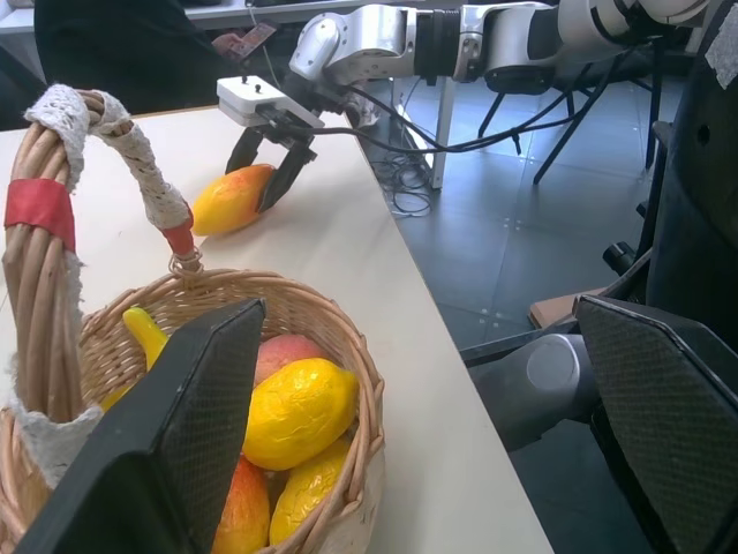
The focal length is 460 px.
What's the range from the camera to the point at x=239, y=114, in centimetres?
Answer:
Approx. 40.6 centimetres.
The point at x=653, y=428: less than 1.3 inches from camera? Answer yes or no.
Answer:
No.
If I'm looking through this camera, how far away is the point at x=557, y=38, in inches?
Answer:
Approx. 14.4 inches.
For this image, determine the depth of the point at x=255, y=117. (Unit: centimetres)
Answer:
Approx. 40.7 centimetres.
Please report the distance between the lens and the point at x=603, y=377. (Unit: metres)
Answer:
Approx. 0.093 metres.
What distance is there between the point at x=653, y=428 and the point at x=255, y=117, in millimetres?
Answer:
Approx. 402 millimetres.
